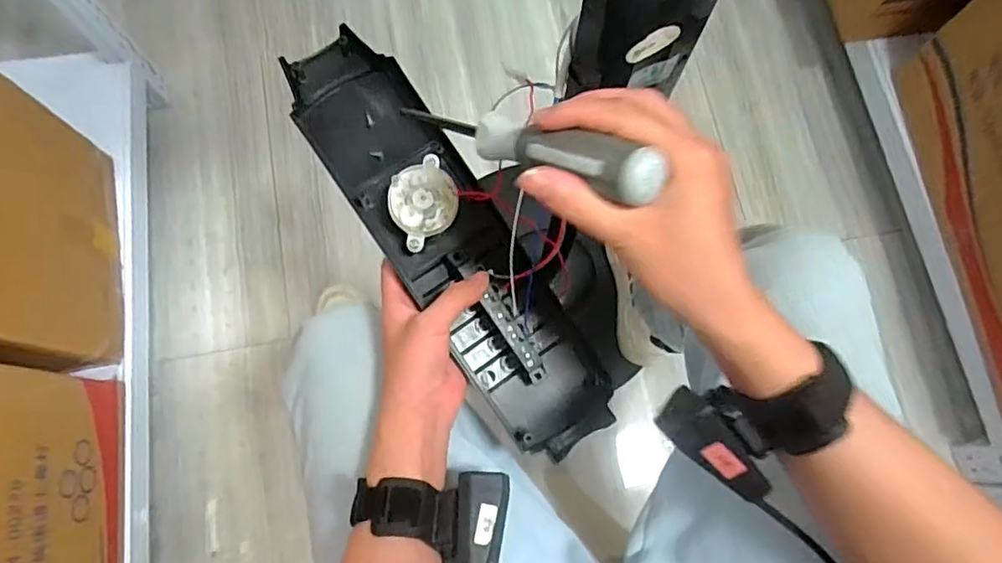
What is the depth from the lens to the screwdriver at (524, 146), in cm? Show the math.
Edge pixels: (400, 108), (659, 195)
Real size across the view ≈ 14.7 cm
Size in the image = sqrt((659 - 400)^2 + (195 - 108)^2) = 273 px
Focal length ≈ 610 px
Depth = focal length * real size / size in the image = 610 * 14.7 / 273 = 32.8 cm
